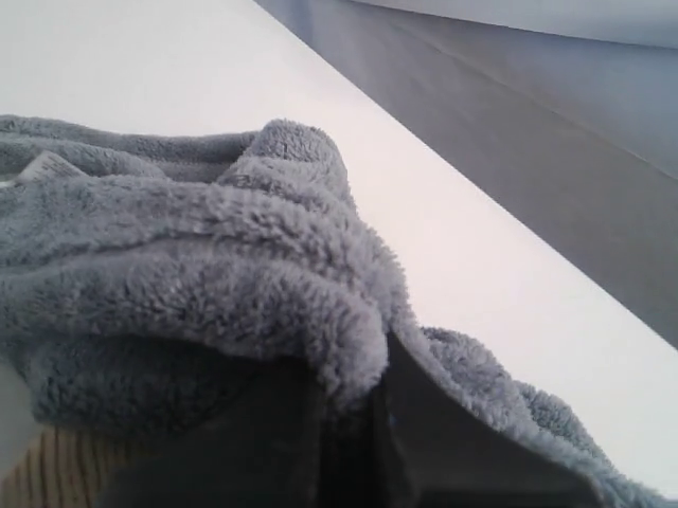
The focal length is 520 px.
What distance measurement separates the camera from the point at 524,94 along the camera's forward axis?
713 millimetres

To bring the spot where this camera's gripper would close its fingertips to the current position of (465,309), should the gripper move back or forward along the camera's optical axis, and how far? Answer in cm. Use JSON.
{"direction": "forward", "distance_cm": 15.4}

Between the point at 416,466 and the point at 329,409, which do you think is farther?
the point at 329,409

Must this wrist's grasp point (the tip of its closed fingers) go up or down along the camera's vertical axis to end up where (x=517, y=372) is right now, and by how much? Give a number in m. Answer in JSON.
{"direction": "down", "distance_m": 0.034}

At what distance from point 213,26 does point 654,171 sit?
0.545 meters

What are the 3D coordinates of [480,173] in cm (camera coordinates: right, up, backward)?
(22.0, 9.3, -81.0)

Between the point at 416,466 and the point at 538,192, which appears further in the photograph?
the point at 538,192

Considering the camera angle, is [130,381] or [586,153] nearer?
[130,381]

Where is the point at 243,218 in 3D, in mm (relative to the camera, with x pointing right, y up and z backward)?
(-21, 3, -114)

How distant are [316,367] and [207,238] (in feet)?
0.134

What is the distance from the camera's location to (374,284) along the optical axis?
0.354 ft

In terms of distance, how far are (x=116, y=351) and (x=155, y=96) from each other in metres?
0.243

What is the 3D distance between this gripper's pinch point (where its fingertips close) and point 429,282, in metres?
0.167

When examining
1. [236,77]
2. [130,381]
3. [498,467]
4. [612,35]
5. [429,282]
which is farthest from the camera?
[612,35]

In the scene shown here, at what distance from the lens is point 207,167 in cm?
28.1

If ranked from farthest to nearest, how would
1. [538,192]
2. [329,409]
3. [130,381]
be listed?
[538,192], [130,381], [329,409]

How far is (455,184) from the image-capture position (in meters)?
0.338

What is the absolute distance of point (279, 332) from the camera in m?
0.096

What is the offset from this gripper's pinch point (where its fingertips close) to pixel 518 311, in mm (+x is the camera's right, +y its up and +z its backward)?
(95, -9, -161)

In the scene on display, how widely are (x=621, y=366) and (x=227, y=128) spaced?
0.846 ft

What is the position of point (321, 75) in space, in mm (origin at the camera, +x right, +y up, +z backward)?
(-12, 115, -383)

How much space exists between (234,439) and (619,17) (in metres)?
0.683

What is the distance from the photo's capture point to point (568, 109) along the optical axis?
68.1cm

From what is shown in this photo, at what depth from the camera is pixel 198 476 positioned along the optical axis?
0.178 feet

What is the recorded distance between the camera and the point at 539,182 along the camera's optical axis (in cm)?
75.1

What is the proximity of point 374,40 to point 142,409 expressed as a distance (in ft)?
2.729

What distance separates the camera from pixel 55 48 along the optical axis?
0.335m
